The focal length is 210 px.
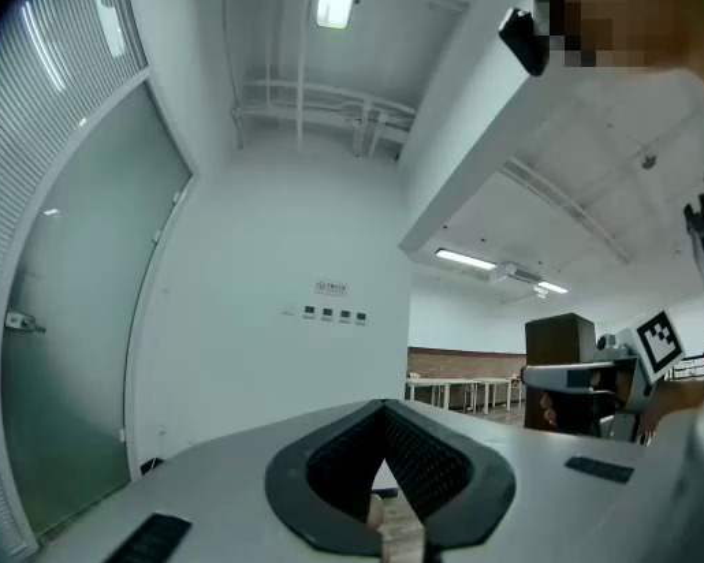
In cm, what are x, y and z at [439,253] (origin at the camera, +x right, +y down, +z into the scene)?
(139.9, -47.4, 314.3)

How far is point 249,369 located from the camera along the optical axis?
1288mm

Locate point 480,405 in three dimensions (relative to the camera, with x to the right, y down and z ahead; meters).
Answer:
(2.804, 2.719, 3.536)

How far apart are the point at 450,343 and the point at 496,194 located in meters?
3.05

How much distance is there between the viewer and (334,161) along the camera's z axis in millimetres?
2041

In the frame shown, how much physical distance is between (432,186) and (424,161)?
1.470 ft

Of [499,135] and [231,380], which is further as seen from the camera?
[231,380]

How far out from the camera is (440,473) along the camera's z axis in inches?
2.04

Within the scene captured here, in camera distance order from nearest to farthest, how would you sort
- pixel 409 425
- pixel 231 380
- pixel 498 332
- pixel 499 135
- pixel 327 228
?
pixel 409 425
pixel 499 135
pixel 231 380
pixel 327 228
pixel 498 332

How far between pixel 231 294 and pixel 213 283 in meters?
0.18

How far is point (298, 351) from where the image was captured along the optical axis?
138.1 cm

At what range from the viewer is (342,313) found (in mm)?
1522

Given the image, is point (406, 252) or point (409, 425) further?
point (406, 252)

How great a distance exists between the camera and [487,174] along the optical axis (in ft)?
3.06

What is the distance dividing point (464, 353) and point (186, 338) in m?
4.68

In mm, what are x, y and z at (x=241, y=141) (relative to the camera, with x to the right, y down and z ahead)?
(-1208, -1514, 1920)

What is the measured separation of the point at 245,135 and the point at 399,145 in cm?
172.9

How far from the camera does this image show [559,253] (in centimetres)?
307.0

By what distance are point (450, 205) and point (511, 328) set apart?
5.02m

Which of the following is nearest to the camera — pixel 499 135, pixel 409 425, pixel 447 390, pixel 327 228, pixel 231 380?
pixel 409 425

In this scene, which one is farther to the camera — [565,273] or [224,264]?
[565,273]

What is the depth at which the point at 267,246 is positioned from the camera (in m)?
1.60

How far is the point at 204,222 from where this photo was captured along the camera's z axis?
1587 mm
